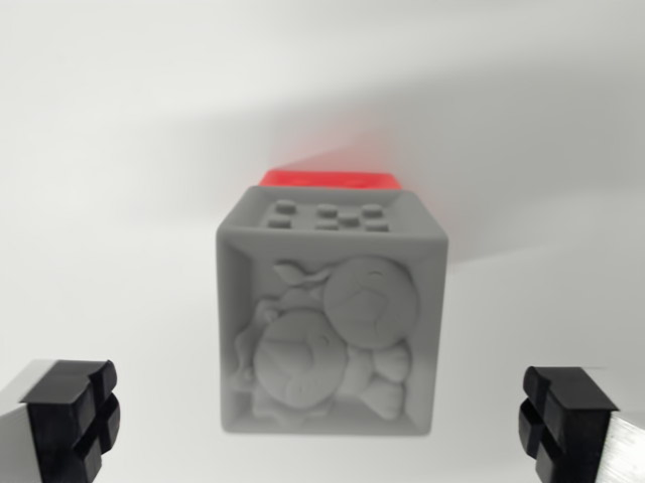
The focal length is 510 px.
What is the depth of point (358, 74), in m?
0.209
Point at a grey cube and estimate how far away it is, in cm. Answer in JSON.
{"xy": [333, 274], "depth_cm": 12.0}
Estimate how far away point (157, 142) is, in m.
0.217
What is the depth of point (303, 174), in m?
0.213
